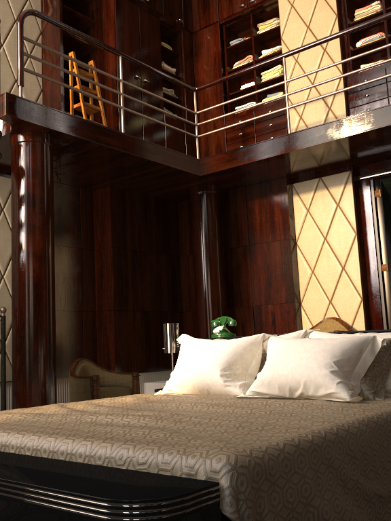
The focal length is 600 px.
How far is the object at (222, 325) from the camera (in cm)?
375.0
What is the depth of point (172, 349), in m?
3.631
